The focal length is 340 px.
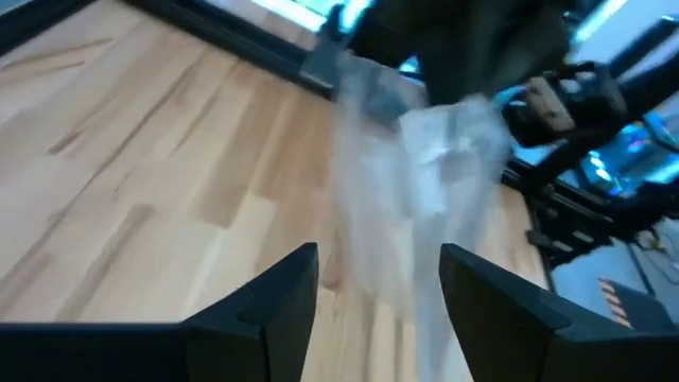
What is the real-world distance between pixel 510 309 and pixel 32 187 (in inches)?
14.56

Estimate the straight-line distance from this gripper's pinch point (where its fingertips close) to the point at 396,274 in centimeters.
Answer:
30.4

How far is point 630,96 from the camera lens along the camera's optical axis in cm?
48.8

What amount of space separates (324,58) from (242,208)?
1.018ft

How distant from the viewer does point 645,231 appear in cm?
68.4

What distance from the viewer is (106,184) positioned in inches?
12.39

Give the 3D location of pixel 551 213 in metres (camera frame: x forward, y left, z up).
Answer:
(0.649, -0.397, -0.038)

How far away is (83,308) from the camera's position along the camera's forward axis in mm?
254

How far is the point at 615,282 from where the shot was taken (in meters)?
1.749

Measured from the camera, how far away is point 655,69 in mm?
465

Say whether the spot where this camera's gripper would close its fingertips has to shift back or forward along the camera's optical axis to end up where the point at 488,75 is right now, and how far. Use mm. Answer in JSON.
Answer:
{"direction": "forward", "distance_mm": 39}

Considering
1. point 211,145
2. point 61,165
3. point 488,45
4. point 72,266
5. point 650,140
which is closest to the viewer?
point 488,45

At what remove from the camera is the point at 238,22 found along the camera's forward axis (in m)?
0.527

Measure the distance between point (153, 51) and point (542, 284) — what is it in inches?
24.75

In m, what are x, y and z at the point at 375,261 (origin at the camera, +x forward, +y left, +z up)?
(0.398, -0.038, -0.078)

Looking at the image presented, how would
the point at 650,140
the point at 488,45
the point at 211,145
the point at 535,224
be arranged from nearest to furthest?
the point at 488,45 < the point at 211,145 < the point at 535,224 < the point at 650,140

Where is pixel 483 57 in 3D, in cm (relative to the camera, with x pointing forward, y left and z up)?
(14.5, -6.0, 5.8)

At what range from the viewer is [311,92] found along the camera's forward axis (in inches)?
20.89

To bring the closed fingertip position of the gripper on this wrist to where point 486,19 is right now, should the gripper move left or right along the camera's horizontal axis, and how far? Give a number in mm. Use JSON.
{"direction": "right", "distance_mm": 51}

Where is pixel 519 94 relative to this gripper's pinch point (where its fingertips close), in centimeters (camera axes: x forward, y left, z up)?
(9.8, -9.7, 7.9)

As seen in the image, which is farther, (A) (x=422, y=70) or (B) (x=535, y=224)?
(B) (x=535, y=224)

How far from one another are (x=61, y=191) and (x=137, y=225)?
0.223 feet

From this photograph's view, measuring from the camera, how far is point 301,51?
21.83 inches

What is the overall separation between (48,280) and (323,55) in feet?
1.506

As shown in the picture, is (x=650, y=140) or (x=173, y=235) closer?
(x=173, y=235)

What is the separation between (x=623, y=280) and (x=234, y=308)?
2.362 metres

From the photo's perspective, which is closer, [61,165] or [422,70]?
[422,70]
